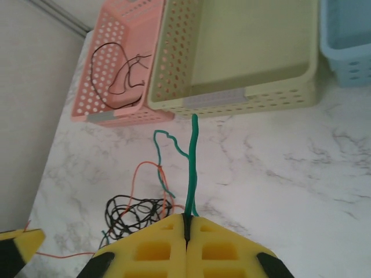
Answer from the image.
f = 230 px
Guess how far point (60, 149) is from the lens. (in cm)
62.6 cm.
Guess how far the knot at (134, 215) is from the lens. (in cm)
39.3 cm.
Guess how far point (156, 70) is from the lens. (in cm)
33.3 cm.
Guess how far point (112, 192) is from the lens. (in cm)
44.5 cm.
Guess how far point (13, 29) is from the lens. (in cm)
63.5 cm.
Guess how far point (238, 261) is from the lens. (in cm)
6.0 cm.
